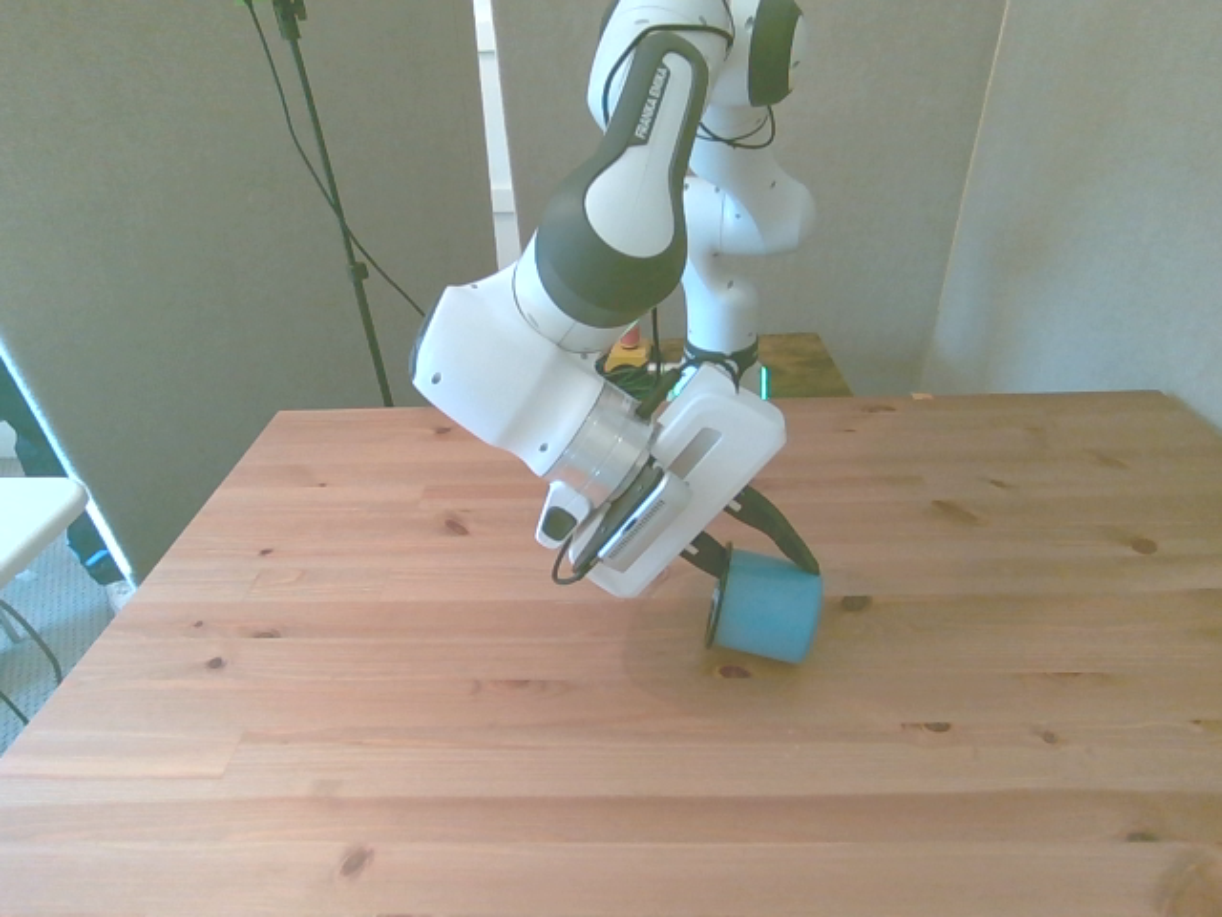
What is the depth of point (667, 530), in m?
0.56
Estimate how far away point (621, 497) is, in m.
0.54
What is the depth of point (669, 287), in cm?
48.0
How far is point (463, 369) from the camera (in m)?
0.49
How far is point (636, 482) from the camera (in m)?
0.53
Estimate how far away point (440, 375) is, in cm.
49.7
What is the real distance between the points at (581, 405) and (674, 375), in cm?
6.8
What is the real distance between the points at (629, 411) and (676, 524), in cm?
9.7
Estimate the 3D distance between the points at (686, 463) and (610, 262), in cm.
15.7
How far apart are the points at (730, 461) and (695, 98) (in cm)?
26.7
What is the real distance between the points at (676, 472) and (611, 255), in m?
0.17
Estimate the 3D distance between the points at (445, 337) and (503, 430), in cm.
7.3
